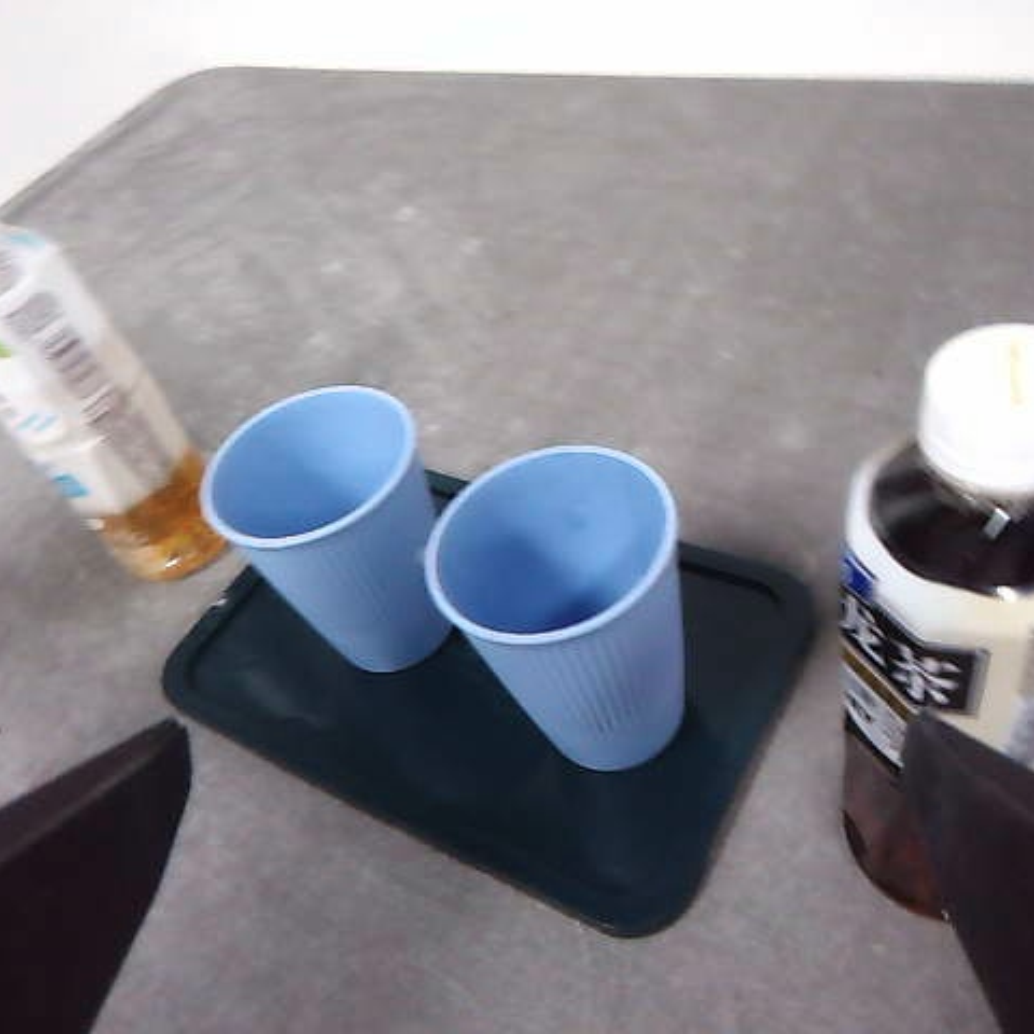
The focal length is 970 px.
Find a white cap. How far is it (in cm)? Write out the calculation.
Location: (1013, 399)
Opposite edges: (1001, 496), (1023, 325)
Apparent size = √((1023 - 1001)² + (496 - 325)²) = 172 px
Physical size ≈ 3.3 cm
Distance from the camera = focal length · physical size / apparent size = 970 · 3.3 / 172 = 18.6 cm
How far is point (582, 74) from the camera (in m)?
0.76
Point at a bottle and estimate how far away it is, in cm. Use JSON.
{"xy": [998, 537], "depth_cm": 19.8}
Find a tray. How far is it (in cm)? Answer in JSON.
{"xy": [429, 748], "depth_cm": 39.5}
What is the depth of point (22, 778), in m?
0.44
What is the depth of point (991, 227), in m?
0.53
